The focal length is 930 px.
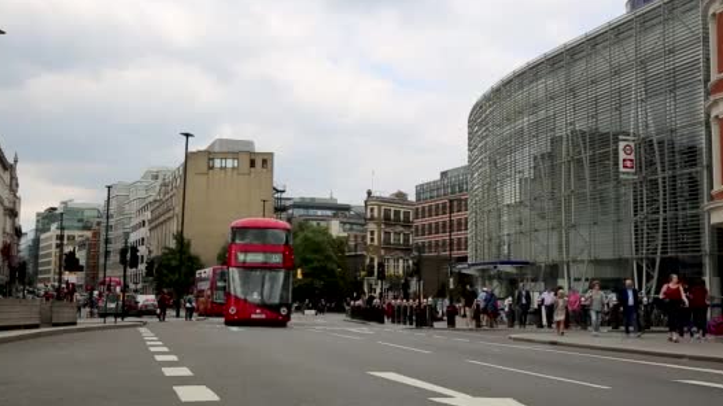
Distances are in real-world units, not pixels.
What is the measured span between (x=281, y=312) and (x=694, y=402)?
2757 centimetres

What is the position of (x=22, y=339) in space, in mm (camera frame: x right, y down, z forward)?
(-8735, 3521, 24064)

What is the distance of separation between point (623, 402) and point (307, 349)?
10.1 metres

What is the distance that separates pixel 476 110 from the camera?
6635 centimetres

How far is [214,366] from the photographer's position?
1401 centimetres

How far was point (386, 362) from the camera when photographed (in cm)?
1533

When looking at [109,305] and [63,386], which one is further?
[109,305]

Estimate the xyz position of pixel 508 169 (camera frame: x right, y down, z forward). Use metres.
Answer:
(8.99, -2.06, 56.54)

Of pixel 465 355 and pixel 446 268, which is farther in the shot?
pixel 446 268

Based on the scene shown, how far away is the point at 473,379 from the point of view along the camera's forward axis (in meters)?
12.4

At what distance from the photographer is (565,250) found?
155ft

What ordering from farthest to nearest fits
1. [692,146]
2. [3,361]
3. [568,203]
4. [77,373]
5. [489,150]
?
[489,150] → [568,203] → [692,146] → [3,361] → [77,373]

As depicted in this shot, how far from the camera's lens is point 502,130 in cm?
5758

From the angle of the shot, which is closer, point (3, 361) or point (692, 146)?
point (3, 361)

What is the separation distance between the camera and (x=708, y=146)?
37426mm

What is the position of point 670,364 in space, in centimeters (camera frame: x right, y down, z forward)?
(576, 301, 1716)

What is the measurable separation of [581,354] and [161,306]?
118 ft

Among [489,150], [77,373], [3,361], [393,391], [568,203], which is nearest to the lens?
[393,391]

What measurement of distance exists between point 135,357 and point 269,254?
1981 cm

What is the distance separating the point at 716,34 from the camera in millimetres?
31333

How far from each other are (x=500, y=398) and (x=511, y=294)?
155ft

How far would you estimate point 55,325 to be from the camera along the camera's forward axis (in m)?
34.0

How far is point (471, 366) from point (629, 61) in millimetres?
31316
